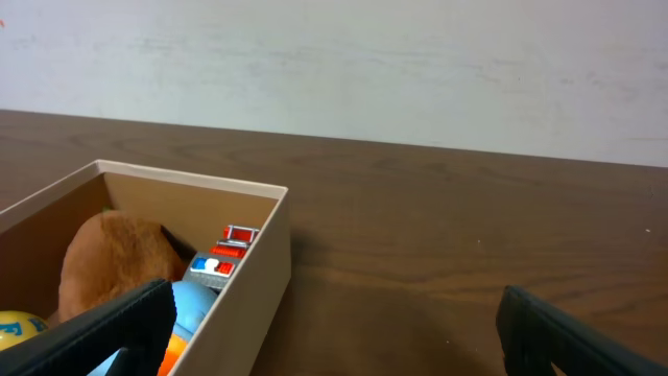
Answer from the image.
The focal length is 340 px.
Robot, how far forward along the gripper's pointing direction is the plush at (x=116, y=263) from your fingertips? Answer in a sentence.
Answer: Only counting the approach direction, the plush at (x=116, y=263) is forward of the fingertip plane by 11.6 cm.
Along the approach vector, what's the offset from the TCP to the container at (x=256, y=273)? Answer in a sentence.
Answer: The axial distance from the jaws to the container at (x=256, y=273) is 10.7 cm.
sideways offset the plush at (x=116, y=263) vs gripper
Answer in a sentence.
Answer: The TCP must translate sideways to align with the plush at (x=116, y=263), by 14.8 cm left.
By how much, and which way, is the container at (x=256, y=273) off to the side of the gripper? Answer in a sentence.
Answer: Taken left-right from the claw, the container at (x=256, y=273) is located 5.0 cm left.
